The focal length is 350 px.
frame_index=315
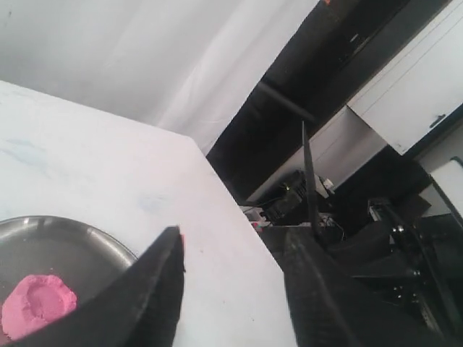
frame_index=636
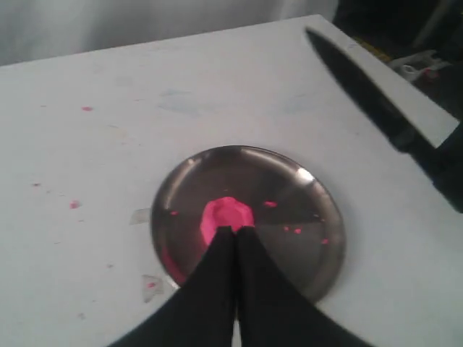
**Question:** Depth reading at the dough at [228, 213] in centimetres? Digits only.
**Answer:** 44.6

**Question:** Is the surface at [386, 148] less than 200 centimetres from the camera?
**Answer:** Yes.

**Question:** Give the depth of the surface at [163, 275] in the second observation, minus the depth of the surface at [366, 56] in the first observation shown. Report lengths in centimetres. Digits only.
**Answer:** -180.1

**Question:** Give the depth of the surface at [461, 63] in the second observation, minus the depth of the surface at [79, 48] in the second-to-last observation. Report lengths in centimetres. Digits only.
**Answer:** 152.9

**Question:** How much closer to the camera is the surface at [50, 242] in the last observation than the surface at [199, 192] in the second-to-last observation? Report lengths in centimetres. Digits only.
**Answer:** 41.4

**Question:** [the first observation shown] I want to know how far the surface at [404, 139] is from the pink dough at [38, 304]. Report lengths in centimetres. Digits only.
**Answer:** 243.2

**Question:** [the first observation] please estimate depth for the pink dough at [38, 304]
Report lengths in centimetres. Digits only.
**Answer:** 35.3

